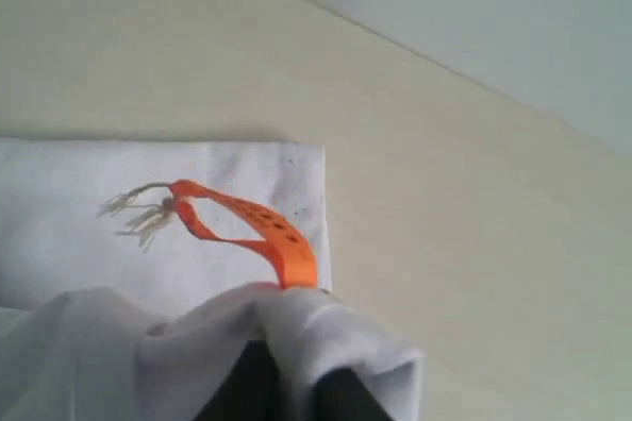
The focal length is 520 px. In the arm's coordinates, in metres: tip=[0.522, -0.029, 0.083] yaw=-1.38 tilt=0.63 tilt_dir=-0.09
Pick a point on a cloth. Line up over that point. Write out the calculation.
Cloth: pixel (30, 241)
Going straight down, the gripper lands at: (287, 373)
Offset right in the image ≈ -0.087 m
Offset up in the image ≈ 0.052 m
Image right, in the arm's axes = (cos(yaw), sin(yaw)) = (cos(-1.38), sin(-1.38)) = (0.190, -0.982)
Image up, in the arm's axes = (-sin(yaw), cos(yaw)) = (0.982, 0.190)
Move = offset right × image right + offset up × image up = -0.087 × (0.190, -0.982) + 0.052 × (0.982, 0.190) = (0.035, 0.095) m
Target = tip + move = (0.522, -0.029) + (0.035, 0.095) = (0.557, 0.066) m
Distance to move = √(0.035² + 0.095²) = 0.101 m
Lined up before the move (within 0.02 m)? 0.101 ≥ 0.02, so no
